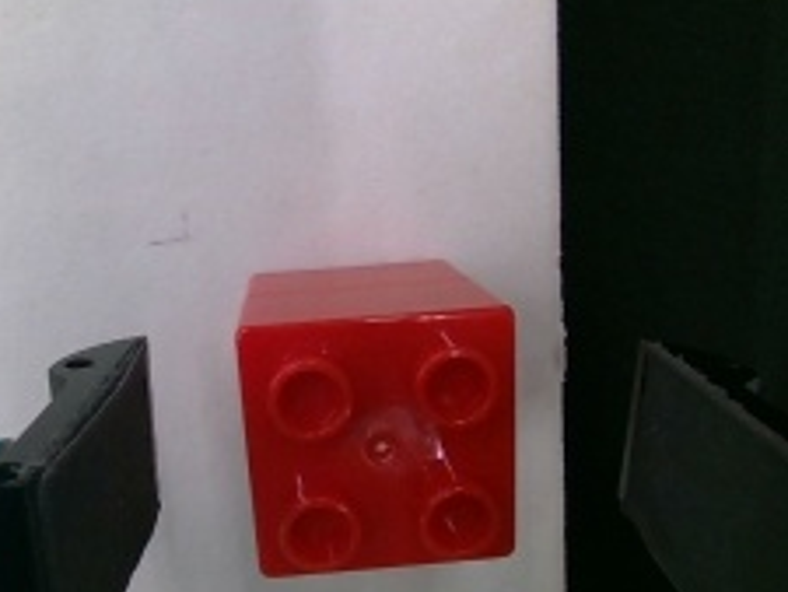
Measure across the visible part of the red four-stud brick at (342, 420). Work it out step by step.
Actual size: about 3.0 cm
Opposite edges: (245, 427), (514, 408)
Size in pixels = sqrt((514 - 245)^2 + (427 - 408)^2) = 270 px
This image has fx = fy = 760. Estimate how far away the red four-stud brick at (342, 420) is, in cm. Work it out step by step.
Depth = focal length * actual size / size in pixels = 760 * 3.0 / 270 = 8.4 cm
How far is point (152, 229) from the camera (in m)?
0.121
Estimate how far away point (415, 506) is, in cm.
8.8
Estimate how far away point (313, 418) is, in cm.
8.6
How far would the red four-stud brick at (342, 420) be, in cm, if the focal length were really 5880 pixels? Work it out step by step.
Depth = focal length * actual size / size in pixels = 5880 * 3.0 / 270 = 65.3 cm
